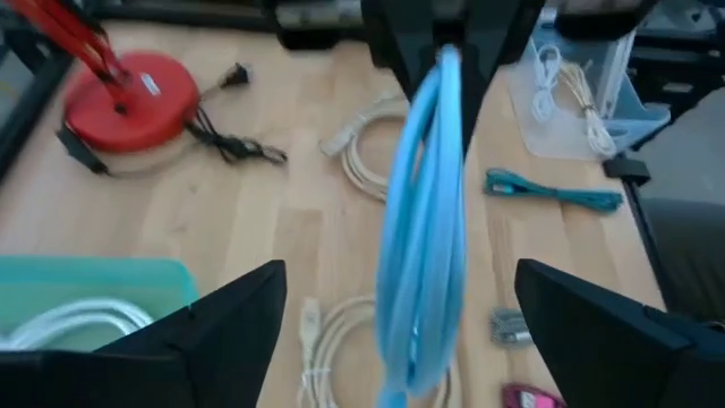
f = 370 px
From the viewpoint of this photo, the point at (114, 37) is five hundred ten millimetres away.
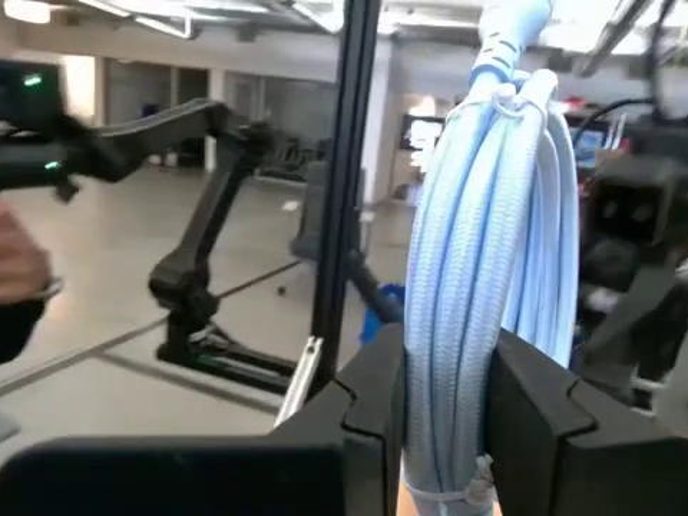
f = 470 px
From the viewpoint of this photo, the point at (70, 366) is two thousand three hundred sixty-nine millimetres away.
